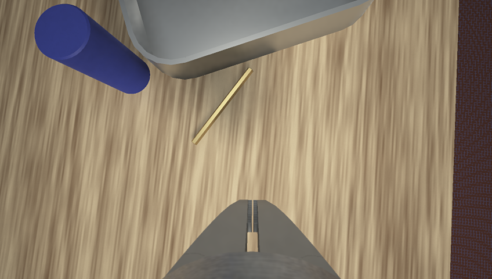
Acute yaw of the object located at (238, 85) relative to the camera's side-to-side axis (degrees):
53°
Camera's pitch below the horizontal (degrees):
85°
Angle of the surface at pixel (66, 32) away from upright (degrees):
90°
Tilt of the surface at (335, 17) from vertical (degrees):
0°
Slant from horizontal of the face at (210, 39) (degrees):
0°
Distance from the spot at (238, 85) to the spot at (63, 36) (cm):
11 cm
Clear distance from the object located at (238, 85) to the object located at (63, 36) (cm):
6 cm
